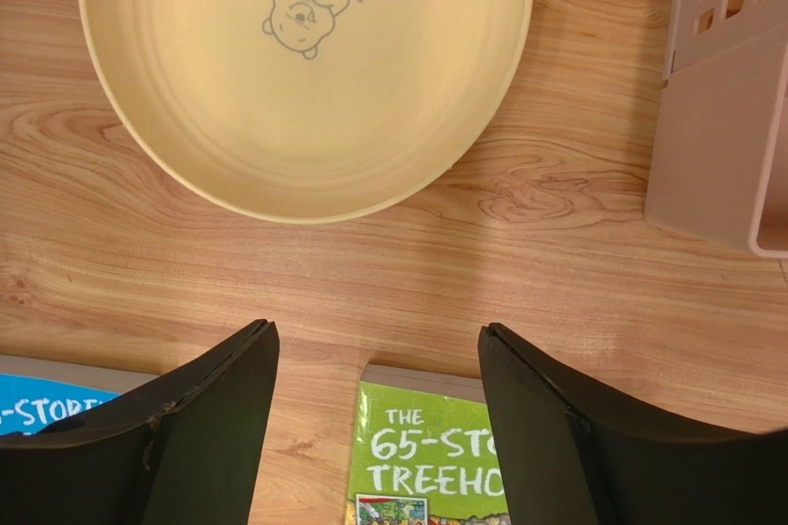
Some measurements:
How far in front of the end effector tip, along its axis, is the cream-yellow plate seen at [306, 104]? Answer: About 14.4 cm.
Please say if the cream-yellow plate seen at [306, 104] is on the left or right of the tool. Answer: Confirmed: left.
